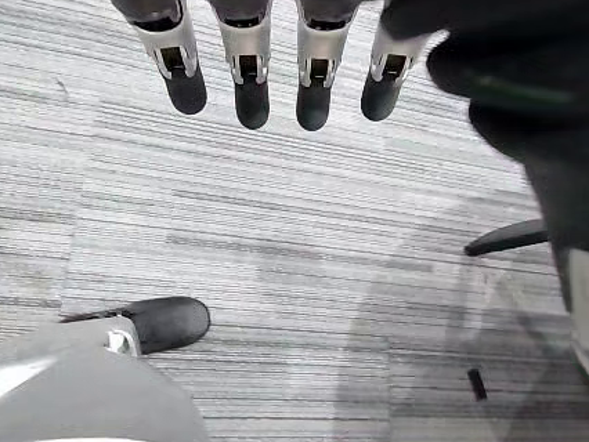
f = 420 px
### depth check: pixel (557, 178) vs pixel (80, 214), which is farther
Pixel (80, 214).

### i need the depth for pixel (129, 51)
59.1 cm.

### camera to pixel (132, 430) distance pls
12.3 cm.

### Depth-wise, how much farther is pixel (544, 297) than pixel (249, 17)?
55.4 cm.

### So how far away from us is pixel (29, 131) in this picture?
54.0 cm.

